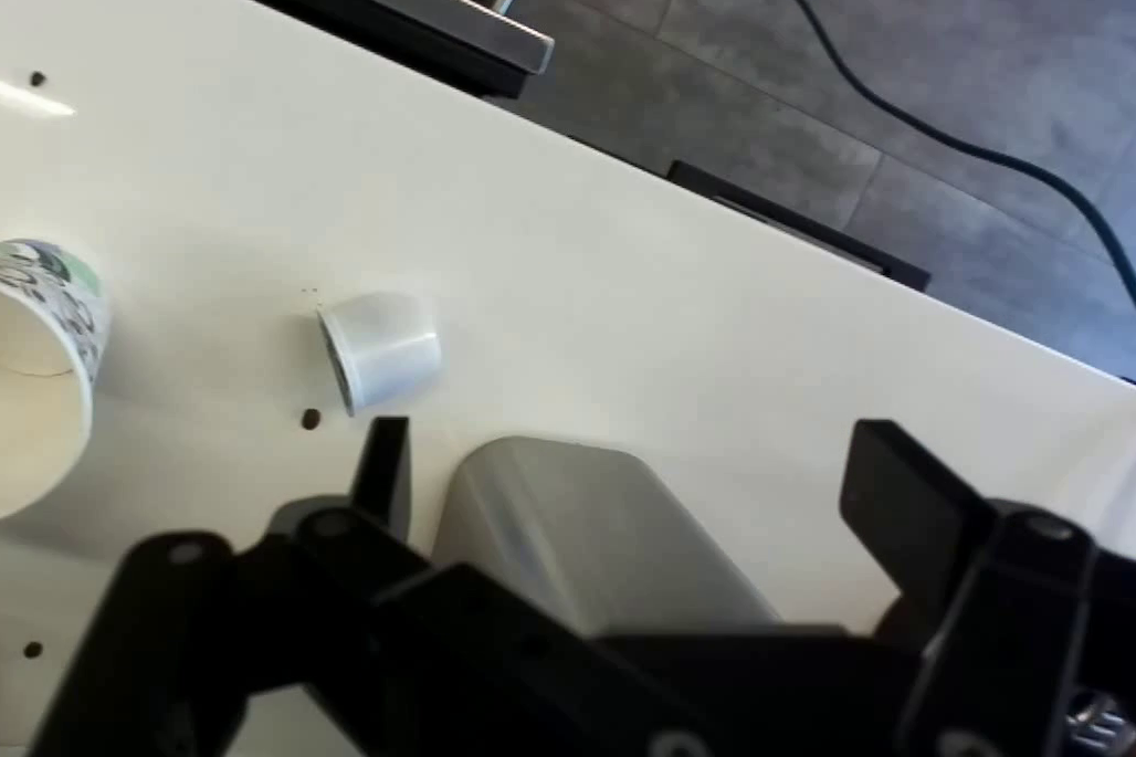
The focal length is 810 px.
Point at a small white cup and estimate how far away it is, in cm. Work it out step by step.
Pixel: (381, 333)
Opposite edges: (367, 294), (400, 392)
Span in pixels = sqrt((400 - 367)^2 + (392 - 294)^2) = 103 px
Real span: about 4.9 cm
Distance from the camera = focal length * real span / span in pixels = 810 * 4.9 / 103 = 38.5 cm
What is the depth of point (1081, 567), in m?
0.107
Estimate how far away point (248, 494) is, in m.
0.402
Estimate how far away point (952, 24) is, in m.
1.301
